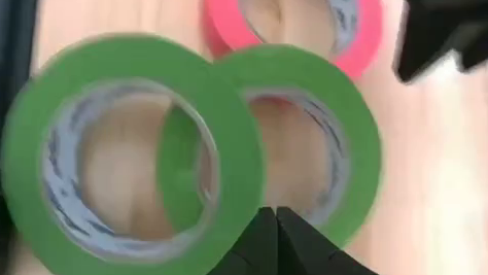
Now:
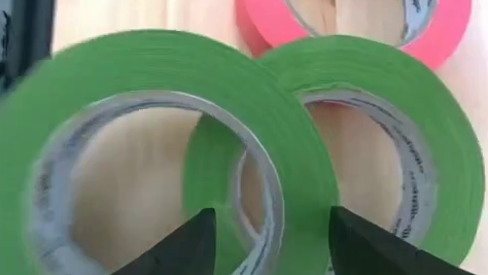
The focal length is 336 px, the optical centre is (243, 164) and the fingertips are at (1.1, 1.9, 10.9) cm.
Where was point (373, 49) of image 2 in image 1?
[308, 60]
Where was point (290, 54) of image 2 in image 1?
[244, 59]
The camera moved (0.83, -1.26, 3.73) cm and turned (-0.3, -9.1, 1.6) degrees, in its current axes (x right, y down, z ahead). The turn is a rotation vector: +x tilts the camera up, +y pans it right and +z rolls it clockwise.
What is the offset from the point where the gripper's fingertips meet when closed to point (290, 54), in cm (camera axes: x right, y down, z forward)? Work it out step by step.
In image 1: (244, 59)
Lens distortion: small
Without the rotation = (244, 59) rotated by (0.3, 9.1, -1.6) degrees = (295, 55)
Disparity in x = 295 − 290 = 5 px, too small to triangulate
Estimated depth ≈ 12.8 cm
Right of the camera = (x − centre x) × depth ÷ focal length = (290 − 243) × 12.8 ÷ 336 = 1.8 cm
Down from the camera = (y − centre y) × depth ÷ focal length = (54 − 164) × 12.8 ÷ 336 = -4.2 cm
Offset = (right, down, depth) − fingertips = (1.8, -4.2, 12.8) − (1.1, 1.9, 10.9) = (0.7, -6.1, 1.9) cm
If I closed now, would that point be between the fingertips? no
